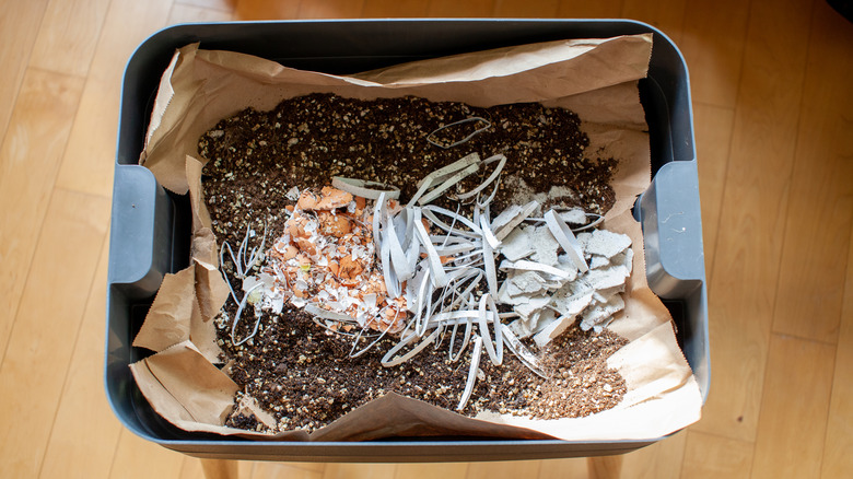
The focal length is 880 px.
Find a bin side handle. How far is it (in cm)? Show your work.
Position in the image: (139, 232)
Opposite edges: (138, 165), (139, 298)
Size in pixels = sqrt((139 - 138)**2 + (298 - 165)**2) = 133 px
Real size ~ 11.3 cm
Depth = focal length * real size / size in pixels = 880 * 11.3 / 133 = 74.8 cm
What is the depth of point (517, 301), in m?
0.843
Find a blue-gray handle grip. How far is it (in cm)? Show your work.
Position in the image: (673, 231)
Opposite edges: (672, 162), (674, 298)
Size in pixels = sqrt((674 - 672)**2 + (298 - 162)**2) = 136 px
Real size ~ 11.7 cm
Depth = focal length * real size / size in pixels = 880 * 11.7 / 136 = 75.7 cm
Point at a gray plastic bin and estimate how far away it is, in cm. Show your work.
Position in the image: (363, 50)
Opposite edges: (114, 238), (696, 173)
Size in pixels = sqrt((696 - 114)**2 + (238 - 173)**2) = 586 px
Real size ~ 52.0 cm
Depth = focal length * real size / size in pixels = 880 * 52.0 / 586 = 78.1 cm
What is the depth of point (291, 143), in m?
0.867
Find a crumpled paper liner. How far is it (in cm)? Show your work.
Position in the image: (433, 79)
Opposite edges: (193, 228), (639, 232)
Size in pixels = sqrt((639 - 193)**2 + (232 - 228)**2) = 446 px
Real size ~ 41.0 cm
Depth = focal length * real size / size in pixels = 880 * 41.0 / 446 = 80.9 cm
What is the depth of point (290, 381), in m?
0.822
